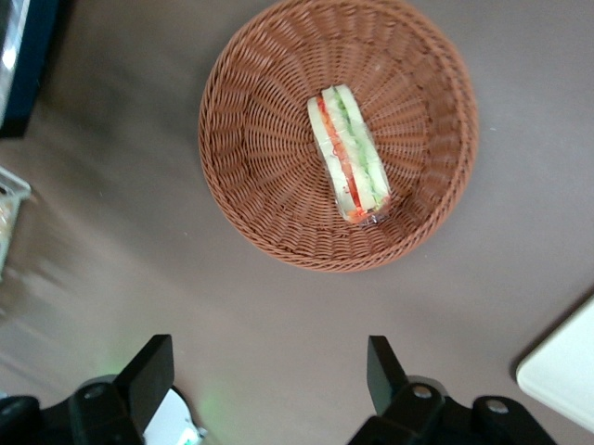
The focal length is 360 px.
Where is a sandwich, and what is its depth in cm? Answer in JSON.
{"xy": [350, 154], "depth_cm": 34.0}
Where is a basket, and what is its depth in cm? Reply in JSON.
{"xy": [270, 148], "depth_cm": 43.1}
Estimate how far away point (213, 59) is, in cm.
42.2
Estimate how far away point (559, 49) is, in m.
0.361
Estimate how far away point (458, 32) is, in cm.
37.0
